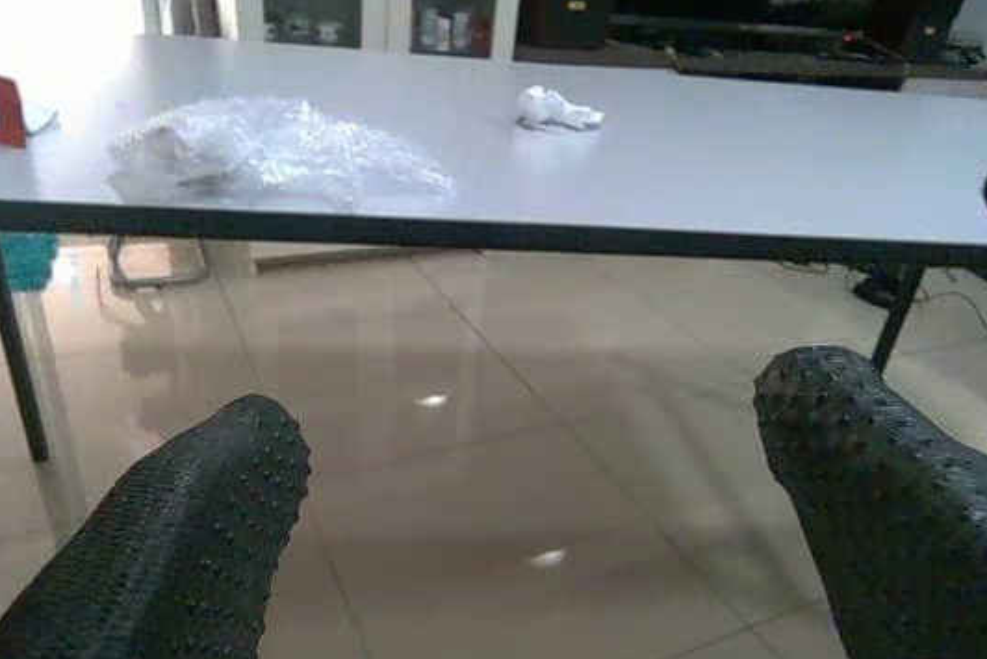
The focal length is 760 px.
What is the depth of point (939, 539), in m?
0.07
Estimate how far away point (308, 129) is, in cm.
51.1
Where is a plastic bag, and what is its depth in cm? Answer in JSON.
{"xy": [217, 145], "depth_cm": 46.6}
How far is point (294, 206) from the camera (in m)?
0.47
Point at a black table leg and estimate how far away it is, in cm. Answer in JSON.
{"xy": [19, 390], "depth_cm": 110.6}
